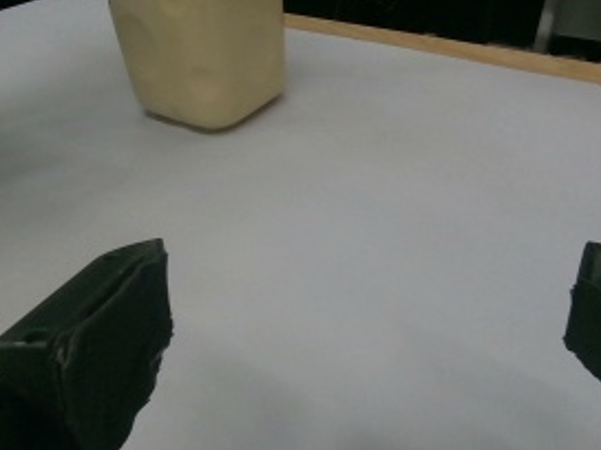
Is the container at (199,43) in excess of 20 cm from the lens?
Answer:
yes
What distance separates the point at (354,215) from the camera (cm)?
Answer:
23.5 cm
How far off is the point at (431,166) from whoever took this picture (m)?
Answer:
0.264 m
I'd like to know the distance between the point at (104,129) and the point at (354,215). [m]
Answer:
0.185 m
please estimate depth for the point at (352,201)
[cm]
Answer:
24.4 cm
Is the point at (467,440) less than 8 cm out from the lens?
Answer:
no
